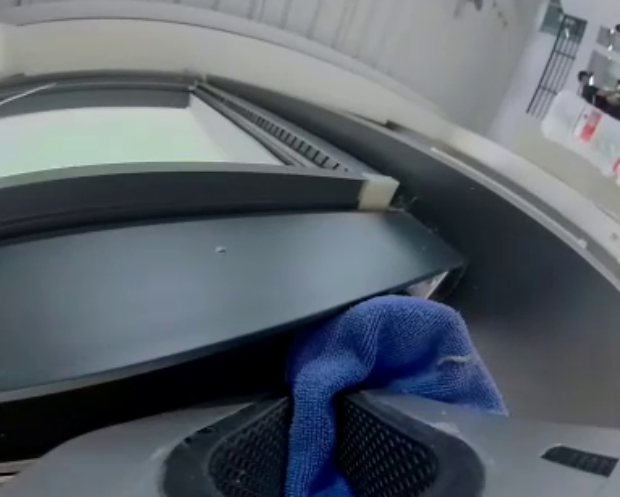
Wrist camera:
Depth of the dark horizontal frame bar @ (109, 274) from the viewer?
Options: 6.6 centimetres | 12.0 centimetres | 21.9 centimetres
6.6 centimetres

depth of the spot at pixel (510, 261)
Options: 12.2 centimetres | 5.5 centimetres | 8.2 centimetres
12.2 centimetres

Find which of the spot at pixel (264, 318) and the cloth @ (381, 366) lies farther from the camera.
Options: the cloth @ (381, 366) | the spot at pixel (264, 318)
the cloth @ (381, 366)

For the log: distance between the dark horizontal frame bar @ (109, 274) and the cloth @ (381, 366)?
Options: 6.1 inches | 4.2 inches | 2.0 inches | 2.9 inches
4.2 inches

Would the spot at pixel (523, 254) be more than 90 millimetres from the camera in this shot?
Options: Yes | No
Yes

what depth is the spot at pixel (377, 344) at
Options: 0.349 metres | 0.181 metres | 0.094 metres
0.094 metres

